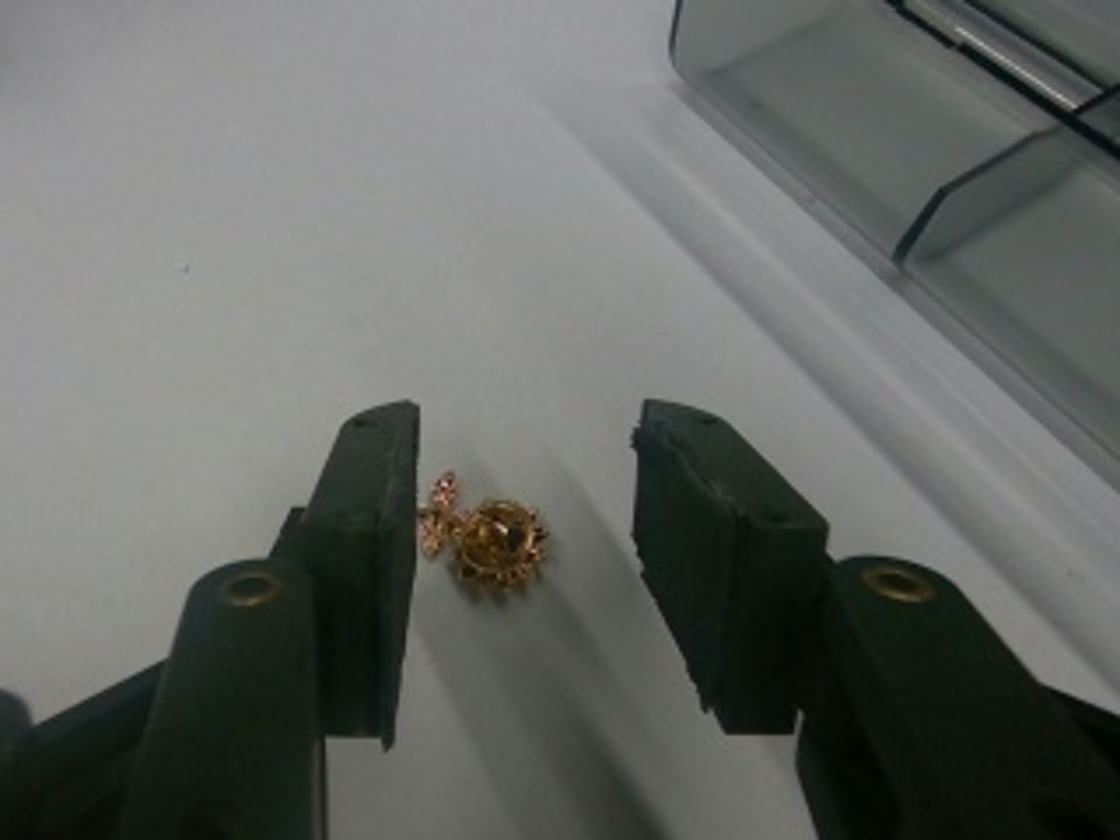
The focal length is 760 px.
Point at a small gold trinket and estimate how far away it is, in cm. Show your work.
Position in the image: (495, 533)
Edges: (463, 579), (497, 502)
Apparent size = √((497 - 463)² + (579 - 502)²) = 84 px
Actual size ≈ 1.3 cm
Distance = focal length · actual size / apparent size = 760 · 1.3 / 84 = 11.8 cm
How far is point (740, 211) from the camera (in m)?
0.146
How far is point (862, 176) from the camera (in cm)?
14.3
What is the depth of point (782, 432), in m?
0.124
